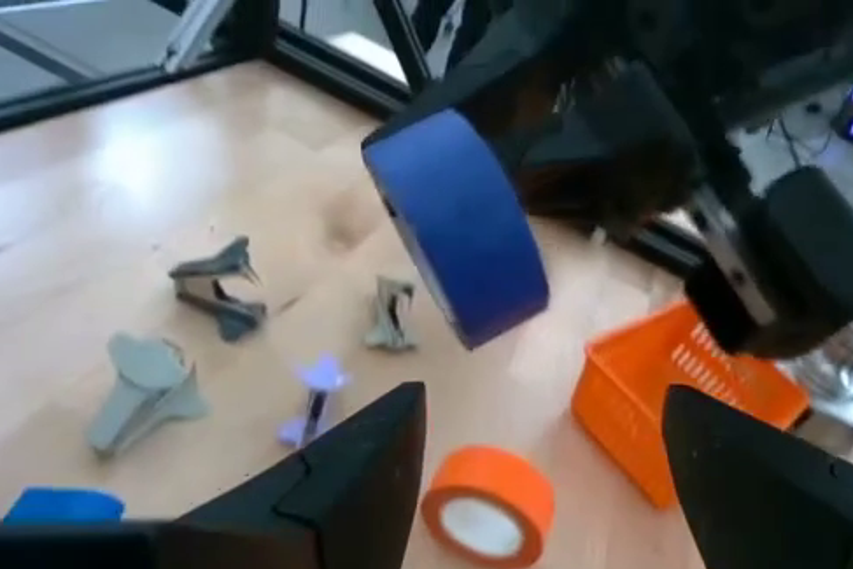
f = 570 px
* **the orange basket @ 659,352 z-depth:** 0.450 metres
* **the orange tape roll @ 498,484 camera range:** 0.254 metres
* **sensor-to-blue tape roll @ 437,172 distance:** 0.127 metres
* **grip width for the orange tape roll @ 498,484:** 0.057 metres
